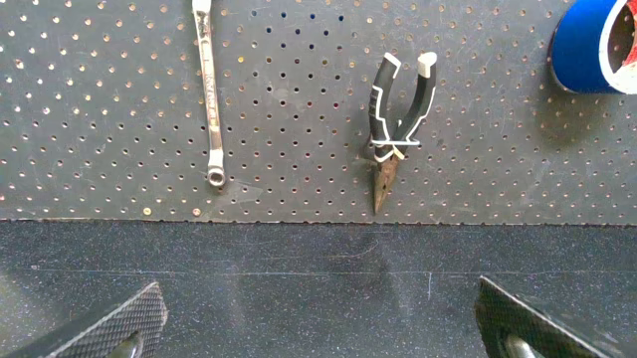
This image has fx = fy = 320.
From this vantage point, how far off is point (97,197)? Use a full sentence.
Point (97,197) is at a depth of 13.2 inches.
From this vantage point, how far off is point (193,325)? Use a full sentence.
Point (193,325) is at a depth of 9.8 inches.
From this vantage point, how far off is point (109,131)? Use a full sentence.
Point (109,131) is at a depth of 12.2 inches.
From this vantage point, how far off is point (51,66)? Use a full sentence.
Point (51,66) is at a depth of 11.3 inches.
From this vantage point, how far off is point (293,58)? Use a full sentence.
Point (293,58) is at a depth of 11.7 inches.
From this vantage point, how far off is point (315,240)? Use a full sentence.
Point (315,240) is at a depth of 13.3 inches.
